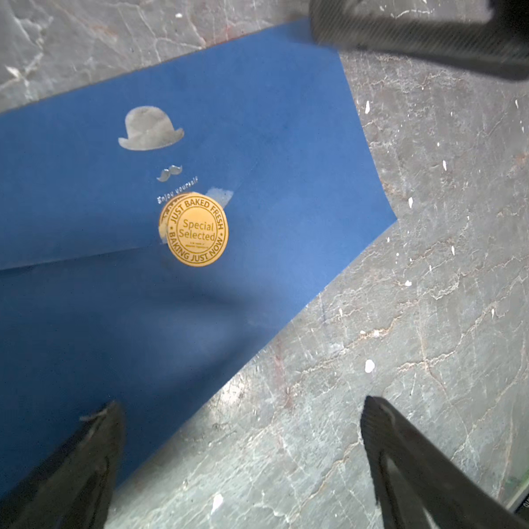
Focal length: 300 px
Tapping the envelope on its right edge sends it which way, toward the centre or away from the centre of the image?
away from the centre
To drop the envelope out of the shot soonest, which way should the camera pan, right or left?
right
